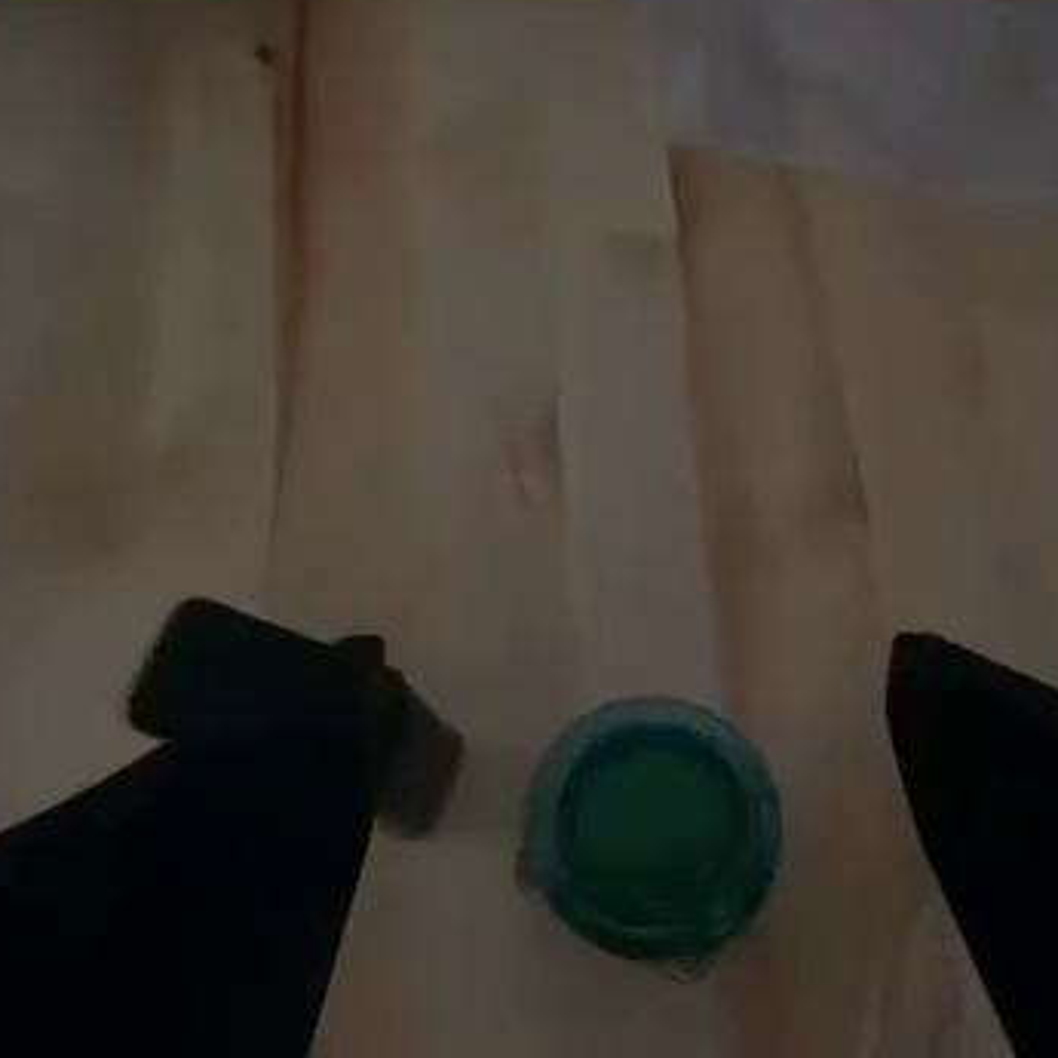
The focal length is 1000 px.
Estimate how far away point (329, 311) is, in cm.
34.4
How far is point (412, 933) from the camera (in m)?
0.267
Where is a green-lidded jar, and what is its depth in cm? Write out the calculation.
Position in the image: (654, 801)
Endpoints: (563, 738), (747, 922)
Apparent span = √((747 - 563)² + (922 - 738)²) = 260 px
Real span ≈ 4.4 cm
Distance = focal length · real span / apparent span = 1000 · 4.4 / 260 = 16.9 cm
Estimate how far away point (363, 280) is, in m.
0.347
